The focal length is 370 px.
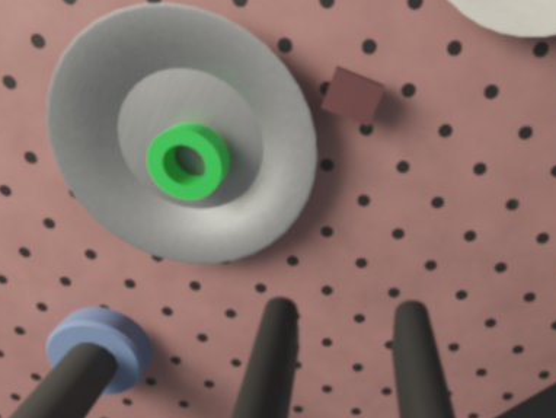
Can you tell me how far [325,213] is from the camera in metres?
0.308

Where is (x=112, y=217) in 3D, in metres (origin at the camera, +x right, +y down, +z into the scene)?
(-0.127, 0.003, 0.328)

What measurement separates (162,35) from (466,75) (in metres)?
0.212

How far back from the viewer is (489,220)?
11.09 inches

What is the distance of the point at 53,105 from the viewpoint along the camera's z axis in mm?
290

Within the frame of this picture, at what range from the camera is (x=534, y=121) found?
240 millimetres

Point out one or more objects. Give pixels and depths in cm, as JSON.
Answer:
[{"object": "plate", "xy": [163, 89], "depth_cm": 28.3}, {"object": "block", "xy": [352, 95], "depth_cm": 24.2}]

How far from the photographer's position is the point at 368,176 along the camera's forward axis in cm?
28.6

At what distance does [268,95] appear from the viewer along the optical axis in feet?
0.857

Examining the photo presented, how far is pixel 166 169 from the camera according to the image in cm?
29.5

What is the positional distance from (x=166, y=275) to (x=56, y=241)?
3.88 inches

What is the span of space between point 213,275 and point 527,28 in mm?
314

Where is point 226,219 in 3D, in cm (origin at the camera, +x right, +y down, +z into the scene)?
(-3.9, 0.6, 31.8)

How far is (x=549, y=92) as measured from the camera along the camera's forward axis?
22.9 cm
